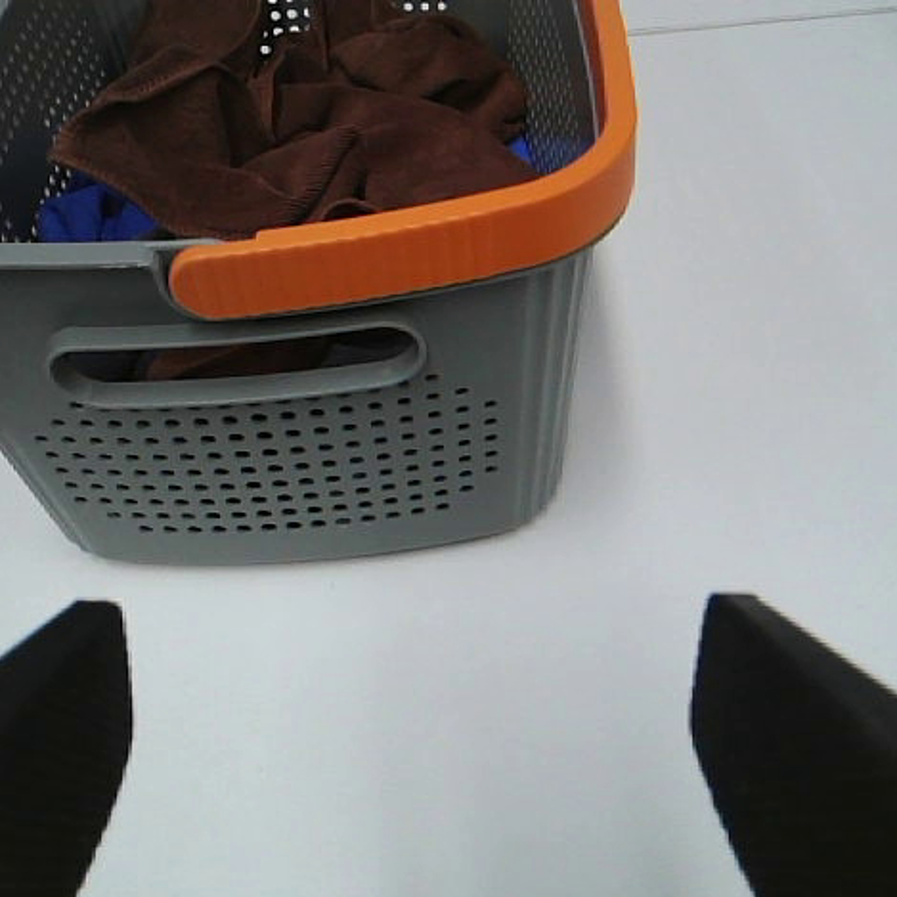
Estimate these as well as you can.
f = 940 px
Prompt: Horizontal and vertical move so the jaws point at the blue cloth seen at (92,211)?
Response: Left 14.8 cm; up 0.2 cm

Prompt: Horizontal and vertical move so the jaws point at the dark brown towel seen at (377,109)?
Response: Left 1.0 cm; up 4.8 cm

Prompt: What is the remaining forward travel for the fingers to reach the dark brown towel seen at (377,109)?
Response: 40.2 cm

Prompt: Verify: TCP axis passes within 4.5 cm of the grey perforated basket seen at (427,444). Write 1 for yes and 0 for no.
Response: 0

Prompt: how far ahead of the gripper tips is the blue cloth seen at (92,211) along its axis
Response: 36.6 cm

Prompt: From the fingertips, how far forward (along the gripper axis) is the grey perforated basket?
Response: 22.5 cm

